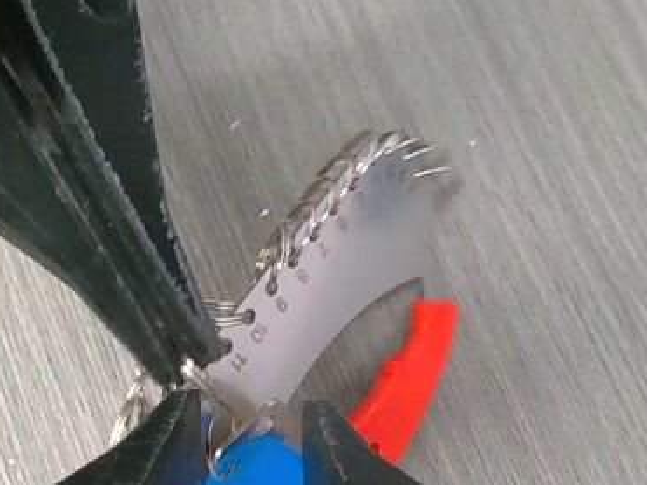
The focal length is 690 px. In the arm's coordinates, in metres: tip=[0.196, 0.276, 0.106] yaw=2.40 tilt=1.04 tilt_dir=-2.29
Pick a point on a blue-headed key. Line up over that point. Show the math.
Blue-headed key: pixel (262, 482)
Where the gripper would land: (250, 419)
Error right in the picture ~ 0.002 m
Error up in the picture ~ -0.016 m
Picture right, in the arm's axes = (cos(yaw), sin(yaw)) = (cos(2.40), sin(2.40)) = (-0.737, 0.675)
Picture up, in the arm's axes = (-sin(yaw), cos(yaw)) = (-0.675, -0.737)
Move = error right * picture right + error up * picture up = 0.002 * (-0.737, 0.675) + (-0.016) * (-0.675, -0.737) = (0.009, 0.013) m
Goal = tip + move = (0.196, 0.276) + (0.009, 0.013) = (0.205, 0.289) m
Distance to move = sqrt(0.009**2 + 0.013**2) = 0.016 m
Lined up before the move (within 0.02 m)? 0.016 < 0.02, so yes
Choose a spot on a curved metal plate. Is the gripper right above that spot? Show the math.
Curved metal plate: pixel (318, 292)
Where the gripper would land: (250, 419)
Error right in the picture ~ 0.018 m
Error up in the picture ~ 0.038 m
Picture right, in the arm's axes = (cos(yaw), sin(yaw)) = (cos(2.40), sin(2.40)) = (-0.737, 0.675)
Picture up, in the arm's axes = (-sin(yaw), cos(yaw)) = (-0.675, -0.737)
Move = error right * picture right + error up * picture up = 0.018 * (-0.737, 0.675) + 0.038 * (-0.675, -0.737) = (-0.039, -0.016) m
Goal = tip + move = (0.196, 0.276) + (-0.039, -0.016) = (0.157, 0.260) m
Distance to move = sqrt((-0.039)**2 + (-0.016)**2) = 0.042 m
Lined up (within 0.02 m)? 0.042 >= 0.02, so no
